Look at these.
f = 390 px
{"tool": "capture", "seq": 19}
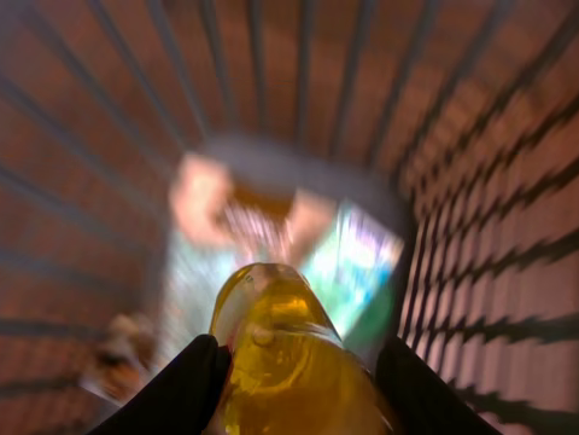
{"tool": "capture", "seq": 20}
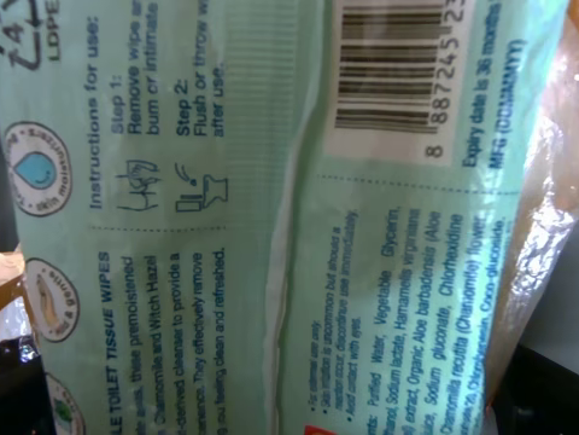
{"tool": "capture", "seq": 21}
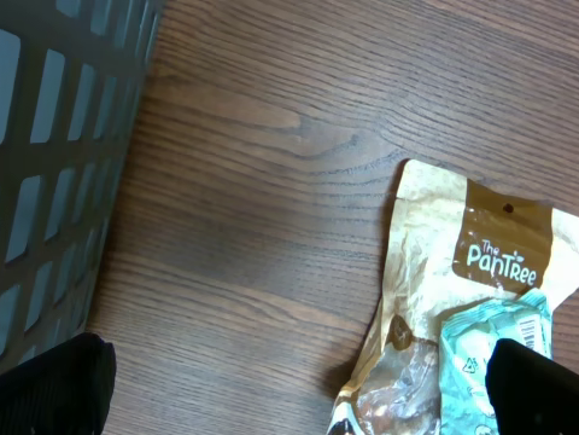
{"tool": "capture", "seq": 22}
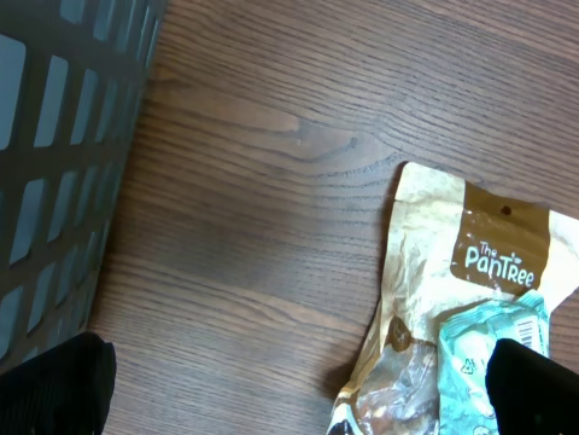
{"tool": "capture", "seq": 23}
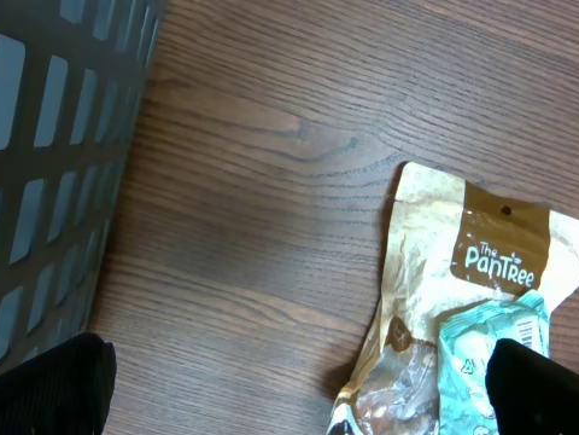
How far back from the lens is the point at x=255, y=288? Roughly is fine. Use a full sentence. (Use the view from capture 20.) By my estimate, the point at x=255, y=288 is 59 mm from the camera.
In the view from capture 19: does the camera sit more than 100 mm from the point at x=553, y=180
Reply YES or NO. YES.
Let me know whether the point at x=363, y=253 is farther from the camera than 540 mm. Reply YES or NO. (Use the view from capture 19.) NO.
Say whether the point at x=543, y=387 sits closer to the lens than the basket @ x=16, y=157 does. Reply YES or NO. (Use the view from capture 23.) YES.
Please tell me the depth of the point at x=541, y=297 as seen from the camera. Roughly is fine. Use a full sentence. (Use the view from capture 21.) Measured from the camera, the point at x=541, y=297 is 250 mm away.
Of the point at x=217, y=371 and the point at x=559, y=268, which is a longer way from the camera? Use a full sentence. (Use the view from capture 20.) Measured from the camera, the farther of the point at x=217, y=371 and the point at x=559, y=268 is the point at x=559, y=268.
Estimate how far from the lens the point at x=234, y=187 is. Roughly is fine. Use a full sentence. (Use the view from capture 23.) The z-distance from the camera to the point at x=234, y=187 is 261 mm.
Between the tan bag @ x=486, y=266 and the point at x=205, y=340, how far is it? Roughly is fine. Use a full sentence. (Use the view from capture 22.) Measured in 3D, the distance from the point at x=205, y=340 to the tan bag @ x=486, y=266 is 198 mm.
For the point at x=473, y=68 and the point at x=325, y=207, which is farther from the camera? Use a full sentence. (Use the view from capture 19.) As for the point at x=473, y=68 and the point at x=325, y=207, the farther away is the point at x=325, y=207.
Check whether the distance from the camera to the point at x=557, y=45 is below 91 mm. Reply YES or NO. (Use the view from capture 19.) NO.
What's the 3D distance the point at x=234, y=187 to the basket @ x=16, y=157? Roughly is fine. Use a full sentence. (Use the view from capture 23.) distance from the point at x=234, y=187 to the basket @ x=16, y=157 is roughly 151 mm
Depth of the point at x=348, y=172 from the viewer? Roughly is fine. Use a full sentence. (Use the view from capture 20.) The range from the camera to the point at x=348, y=172 is 53 mm.
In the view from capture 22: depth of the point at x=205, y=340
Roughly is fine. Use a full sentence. The camera is separated from the point at x=205, y=340 by 282 mm.
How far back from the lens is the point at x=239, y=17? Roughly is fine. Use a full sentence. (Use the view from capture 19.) The distance from the camera to the point at x=239, y=17 comes out to 264 mm.
